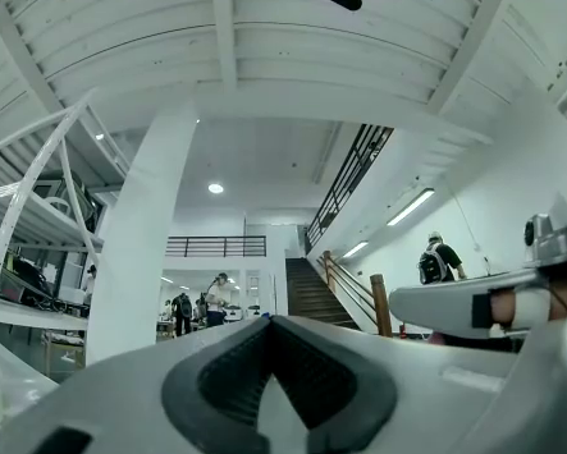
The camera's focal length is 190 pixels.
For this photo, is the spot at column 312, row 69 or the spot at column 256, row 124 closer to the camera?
That's the spot at column 312, row 69.
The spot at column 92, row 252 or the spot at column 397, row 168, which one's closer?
The spot at column 92, row 252 is closer.
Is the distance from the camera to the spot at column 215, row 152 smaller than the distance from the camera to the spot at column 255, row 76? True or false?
False
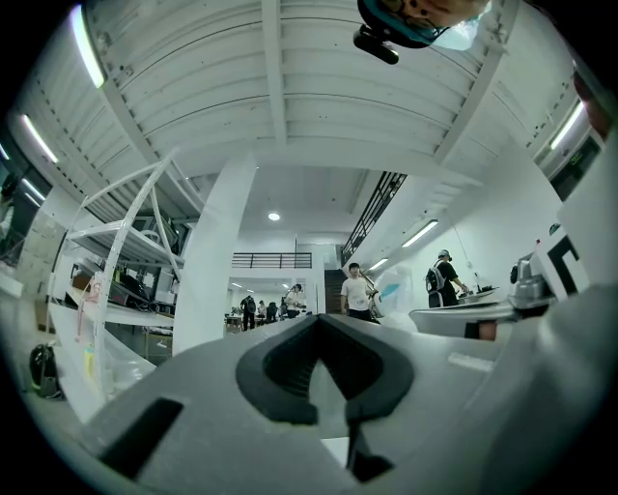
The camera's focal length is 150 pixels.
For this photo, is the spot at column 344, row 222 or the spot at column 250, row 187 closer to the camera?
That's the spot at column 250, row 187.
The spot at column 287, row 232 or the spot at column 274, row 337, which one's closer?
The spot at column 274, row 337 is closer.
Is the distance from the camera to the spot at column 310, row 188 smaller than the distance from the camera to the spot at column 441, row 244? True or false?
False
